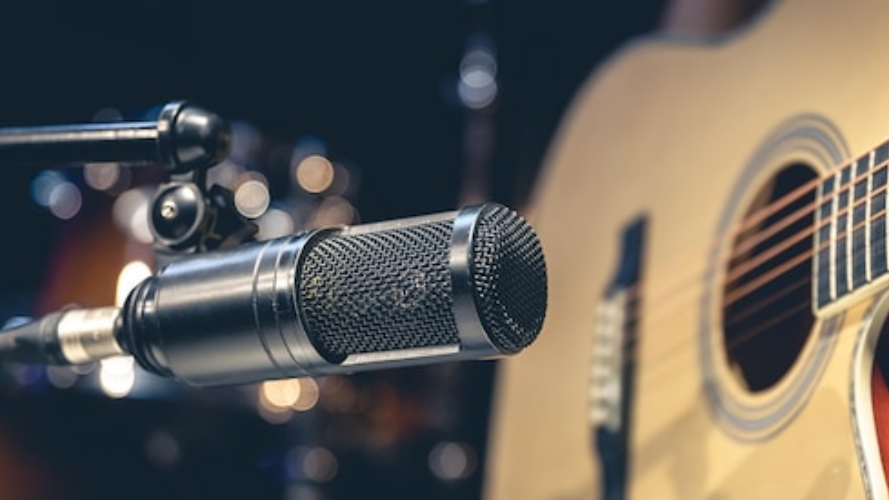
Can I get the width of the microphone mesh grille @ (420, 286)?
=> 1.7 inches
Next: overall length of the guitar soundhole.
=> 4.2 inches
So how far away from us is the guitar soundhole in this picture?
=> 25.9 inches
